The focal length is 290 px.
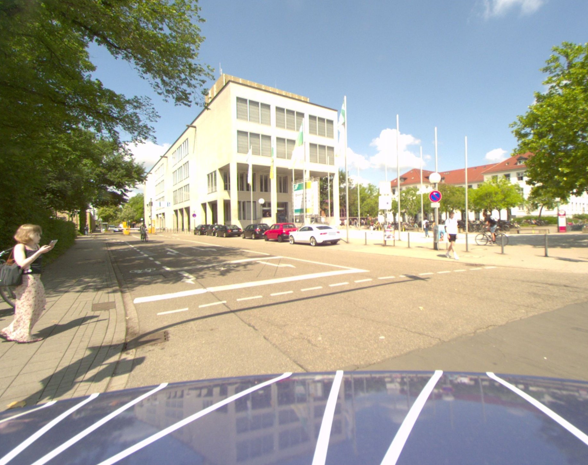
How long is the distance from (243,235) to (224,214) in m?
7.92

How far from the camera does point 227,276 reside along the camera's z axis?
31.9 ft

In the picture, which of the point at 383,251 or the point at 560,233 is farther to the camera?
the point at 560,233

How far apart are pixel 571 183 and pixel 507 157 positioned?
193ft

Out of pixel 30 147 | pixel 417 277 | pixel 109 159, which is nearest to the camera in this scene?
pixel 417 277

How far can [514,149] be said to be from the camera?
14.4m

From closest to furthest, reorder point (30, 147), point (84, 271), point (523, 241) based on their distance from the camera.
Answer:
point (30, 147) < point (84, 271) < point (523, 241)

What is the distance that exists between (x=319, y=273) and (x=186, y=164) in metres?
56.2

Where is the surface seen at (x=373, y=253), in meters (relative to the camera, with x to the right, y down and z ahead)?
(4.02, 1.02, 14.08)

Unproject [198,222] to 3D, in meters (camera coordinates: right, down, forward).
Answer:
(-15.65, -1.80, 52.93)

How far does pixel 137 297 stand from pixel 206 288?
1533 millimetres

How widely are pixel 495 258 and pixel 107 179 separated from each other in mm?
60955

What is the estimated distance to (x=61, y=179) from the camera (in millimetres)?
20762

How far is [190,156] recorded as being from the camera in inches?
2228

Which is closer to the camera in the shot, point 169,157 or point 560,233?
point 560,233

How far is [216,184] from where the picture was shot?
45300 millimetres

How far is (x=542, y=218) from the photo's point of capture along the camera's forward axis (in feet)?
120

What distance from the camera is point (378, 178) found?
53.5 ft

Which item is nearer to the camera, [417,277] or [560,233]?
[417,277]

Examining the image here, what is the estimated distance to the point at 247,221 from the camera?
146 feet

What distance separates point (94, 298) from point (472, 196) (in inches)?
1535

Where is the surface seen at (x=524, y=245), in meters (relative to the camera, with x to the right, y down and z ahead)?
(11.99, 0.67, 13.49)

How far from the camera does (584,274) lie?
23.0 ft
